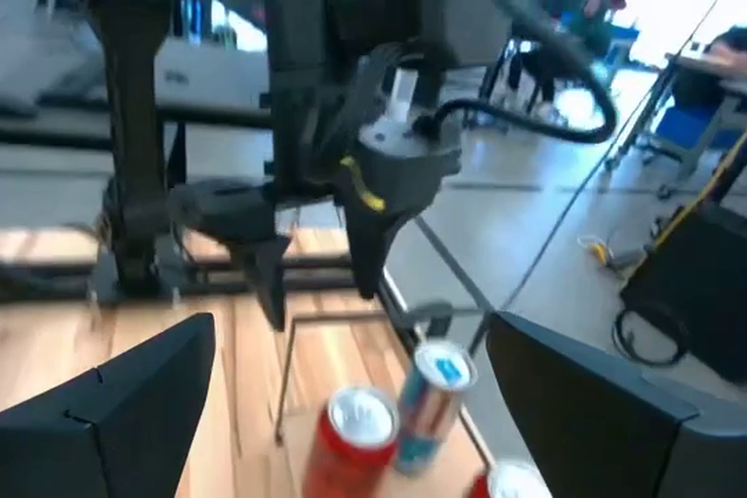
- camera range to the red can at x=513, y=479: 307 mm
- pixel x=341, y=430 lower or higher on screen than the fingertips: lower
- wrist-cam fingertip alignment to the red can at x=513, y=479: 128 mm right and 200 mm down
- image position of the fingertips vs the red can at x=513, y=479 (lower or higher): higher
